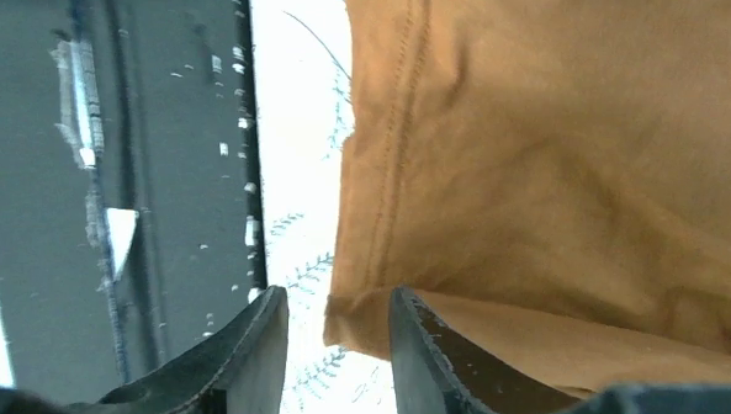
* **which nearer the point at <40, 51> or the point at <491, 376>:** the point at <491, 376>
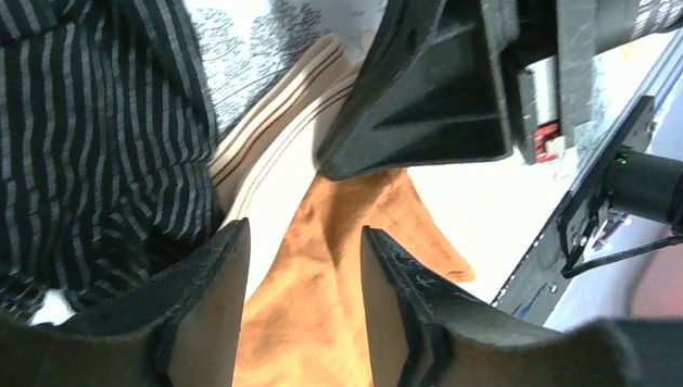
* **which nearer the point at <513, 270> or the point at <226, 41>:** the point at <226, 41>
